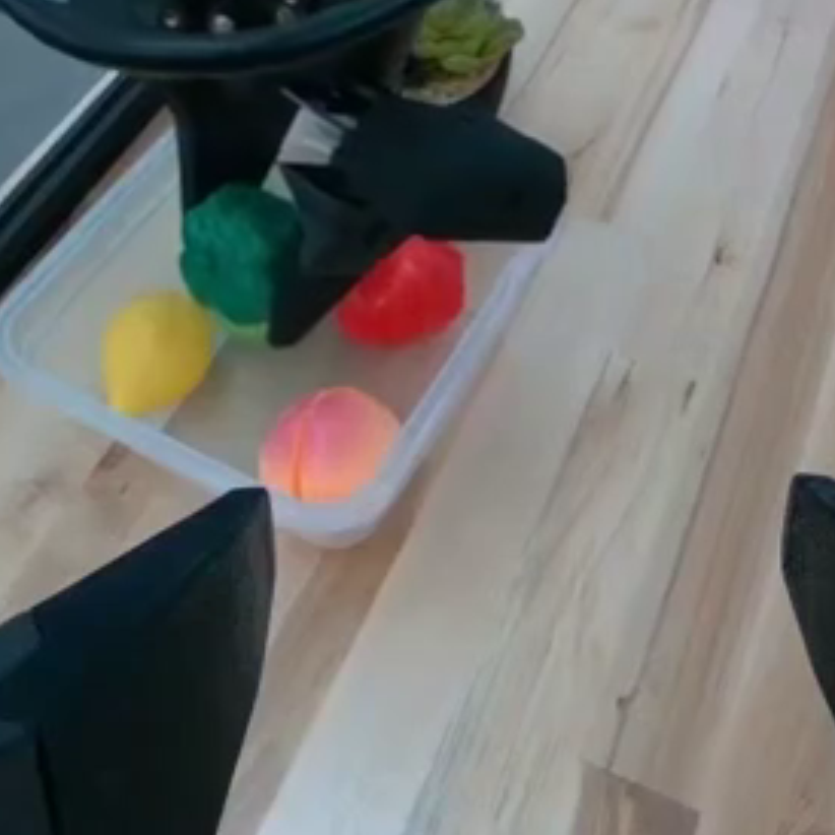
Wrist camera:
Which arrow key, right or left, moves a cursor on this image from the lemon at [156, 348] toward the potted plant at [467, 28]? right
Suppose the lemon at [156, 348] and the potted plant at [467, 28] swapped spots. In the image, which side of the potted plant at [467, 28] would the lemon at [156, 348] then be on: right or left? right
